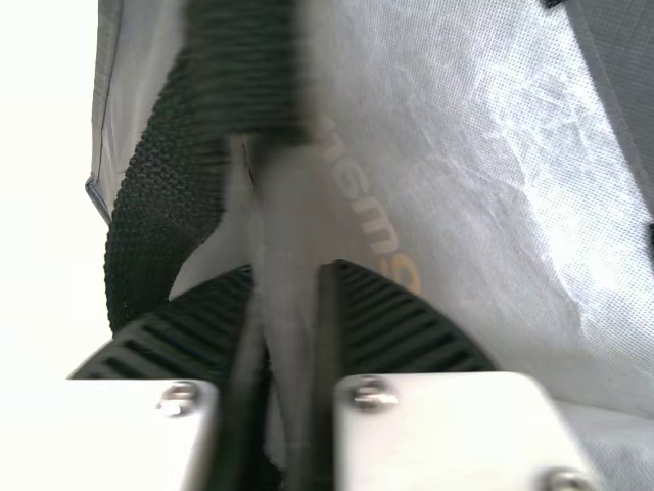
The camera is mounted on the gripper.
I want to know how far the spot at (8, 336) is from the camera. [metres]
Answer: 0.336 metres
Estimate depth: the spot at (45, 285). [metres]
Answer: 0.355 metres
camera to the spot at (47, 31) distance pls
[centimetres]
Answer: 39.2 centimetres
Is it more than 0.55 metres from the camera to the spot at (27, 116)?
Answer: no
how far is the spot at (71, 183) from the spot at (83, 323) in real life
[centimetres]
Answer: 13.3 centimetres
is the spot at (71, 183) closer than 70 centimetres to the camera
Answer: yes
